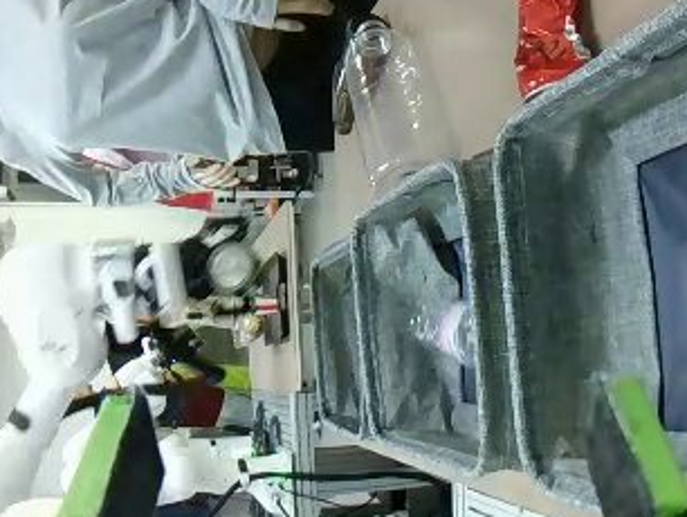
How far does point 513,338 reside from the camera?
0.475m

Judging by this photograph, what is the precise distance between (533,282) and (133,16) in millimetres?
923

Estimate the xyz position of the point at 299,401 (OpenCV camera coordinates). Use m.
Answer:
(-0.124, 0.405, 2.282)

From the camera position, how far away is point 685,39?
0.328 m

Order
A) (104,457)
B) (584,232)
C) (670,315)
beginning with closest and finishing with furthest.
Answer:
(104,457) < (670,315) < (584,232)

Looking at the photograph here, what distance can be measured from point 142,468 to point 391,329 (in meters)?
0.657

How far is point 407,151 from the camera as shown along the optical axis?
36.62 inches

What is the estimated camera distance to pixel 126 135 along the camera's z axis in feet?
4.213

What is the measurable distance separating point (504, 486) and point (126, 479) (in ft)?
2.011

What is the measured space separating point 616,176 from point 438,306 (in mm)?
329

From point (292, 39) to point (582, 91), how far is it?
3.036ft

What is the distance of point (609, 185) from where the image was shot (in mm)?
486

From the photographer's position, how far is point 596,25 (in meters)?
0.524

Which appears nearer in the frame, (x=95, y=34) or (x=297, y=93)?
(x=95, y=34)

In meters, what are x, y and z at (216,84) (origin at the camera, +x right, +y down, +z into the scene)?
(-0.205, -0.278, 1.276)

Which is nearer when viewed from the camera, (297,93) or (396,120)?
(396,120)

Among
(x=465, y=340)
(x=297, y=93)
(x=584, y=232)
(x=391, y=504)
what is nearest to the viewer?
(x=584, y=232)

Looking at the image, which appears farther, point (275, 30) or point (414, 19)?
point (275, 30)

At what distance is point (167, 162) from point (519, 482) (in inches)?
38.10

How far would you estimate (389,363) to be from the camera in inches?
31.18

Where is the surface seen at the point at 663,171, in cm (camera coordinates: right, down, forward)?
(18.5, -4.8, 44.3)

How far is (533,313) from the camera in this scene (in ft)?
1.577

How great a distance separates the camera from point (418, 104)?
2.916ft
